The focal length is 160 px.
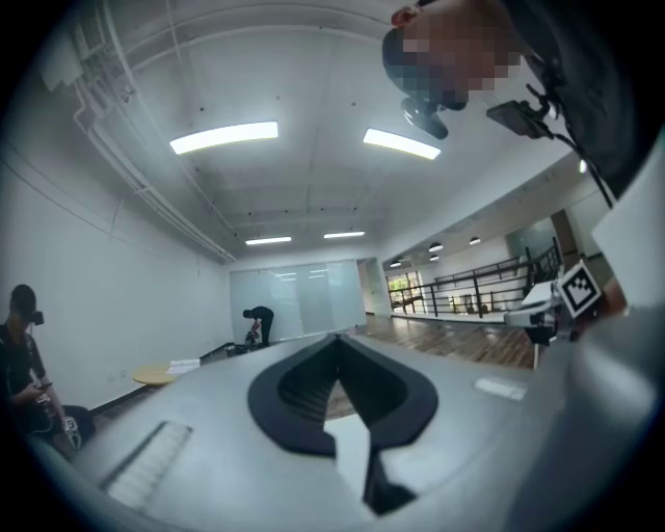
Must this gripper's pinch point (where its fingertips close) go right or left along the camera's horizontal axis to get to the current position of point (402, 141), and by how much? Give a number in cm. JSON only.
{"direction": "right", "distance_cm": 78.4}

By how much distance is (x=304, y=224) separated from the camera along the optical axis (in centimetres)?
469.4

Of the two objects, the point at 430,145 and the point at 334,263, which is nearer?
the point at 430,145

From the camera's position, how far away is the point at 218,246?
10.444ft

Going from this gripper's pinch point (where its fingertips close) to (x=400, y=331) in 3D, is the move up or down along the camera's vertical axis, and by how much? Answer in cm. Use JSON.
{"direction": "down", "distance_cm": 150.6}

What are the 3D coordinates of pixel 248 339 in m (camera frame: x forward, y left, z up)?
(3.763, 2.311, -2.096)

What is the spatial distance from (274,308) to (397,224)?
434.3 centimetres

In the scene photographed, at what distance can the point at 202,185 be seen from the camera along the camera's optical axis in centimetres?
234.7

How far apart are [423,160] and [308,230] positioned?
12.071 feet

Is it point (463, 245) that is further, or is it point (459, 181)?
point (463, 245)

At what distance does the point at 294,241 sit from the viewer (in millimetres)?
4924

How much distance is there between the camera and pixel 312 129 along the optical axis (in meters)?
1.93

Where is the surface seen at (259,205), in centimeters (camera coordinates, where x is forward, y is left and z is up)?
(346.4, 178.3, 139.1)

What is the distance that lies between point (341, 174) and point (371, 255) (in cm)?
307.1

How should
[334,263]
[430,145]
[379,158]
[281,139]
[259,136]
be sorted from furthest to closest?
[334,263] > [379,158] > [281,139] > [430,145] > [259,136]

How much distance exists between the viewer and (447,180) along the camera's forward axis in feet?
8.42

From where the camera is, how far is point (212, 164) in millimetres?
2025

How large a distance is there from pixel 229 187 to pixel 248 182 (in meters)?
0.44

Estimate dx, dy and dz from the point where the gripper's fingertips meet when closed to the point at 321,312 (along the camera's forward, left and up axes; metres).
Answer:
(4.470, 0.361, -1.429)

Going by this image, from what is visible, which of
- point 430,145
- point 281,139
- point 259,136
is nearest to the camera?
point 259,136

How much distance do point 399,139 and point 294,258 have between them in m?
4.09

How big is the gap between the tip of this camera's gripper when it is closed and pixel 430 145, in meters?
2.39

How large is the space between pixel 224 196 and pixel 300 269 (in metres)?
2.85

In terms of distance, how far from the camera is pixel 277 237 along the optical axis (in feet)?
12.23

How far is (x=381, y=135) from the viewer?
1374 millimetres

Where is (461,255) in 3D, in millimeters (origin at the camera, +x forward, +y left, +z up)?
(5128, -4989, 302)

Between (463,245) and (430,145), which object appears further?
(463,245)
